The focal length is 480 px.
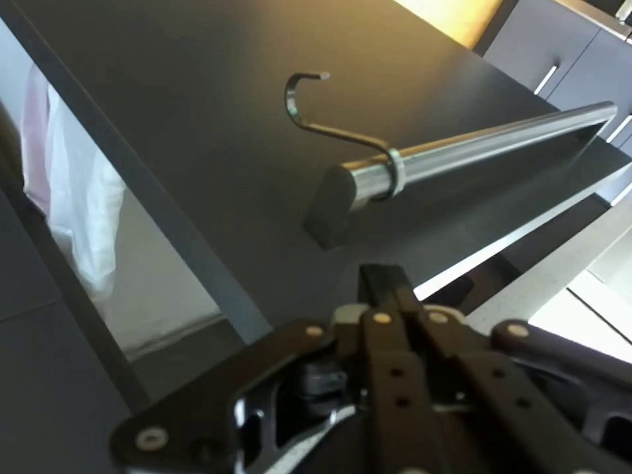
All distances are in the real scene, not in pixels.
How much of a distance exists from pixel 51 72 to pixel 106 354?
6.65 inches

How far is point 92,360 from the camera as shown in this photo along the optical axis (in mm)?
291

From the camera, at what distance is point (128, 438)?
81 mm

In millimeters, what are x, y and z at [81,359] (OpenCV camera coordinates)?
(-144, 75, 288)

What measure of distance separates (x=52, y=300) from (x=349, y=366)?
0.26 m

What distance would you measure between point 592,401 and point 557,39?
1.95 metres

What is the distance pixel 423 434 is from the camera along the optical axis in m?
0.08

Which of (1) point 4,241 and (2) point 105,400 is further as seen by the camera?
(1) point 4,241

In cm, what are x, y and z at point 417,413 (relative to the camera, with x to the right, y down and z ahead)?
(1.7, 3.0, 8.4)

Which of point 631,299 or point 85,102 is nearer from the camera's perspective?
point 85,102

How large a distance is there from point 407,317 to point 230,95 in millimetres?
160

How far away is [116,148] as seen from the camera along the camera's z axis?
0.654 feet

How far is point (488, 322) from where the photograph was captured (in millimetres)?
430

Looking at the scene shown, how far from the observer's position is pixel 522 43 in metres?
1.81

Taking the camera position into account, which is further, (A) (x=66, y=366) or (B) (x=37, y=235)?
(B) (x=37, y=235)

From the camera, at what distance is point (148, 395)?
28.9cm

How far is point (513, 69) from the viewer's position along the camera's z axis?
73.39 inches

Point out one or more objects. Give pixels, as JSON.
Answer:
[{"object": "jutting drawer", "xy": [233, 170]}]
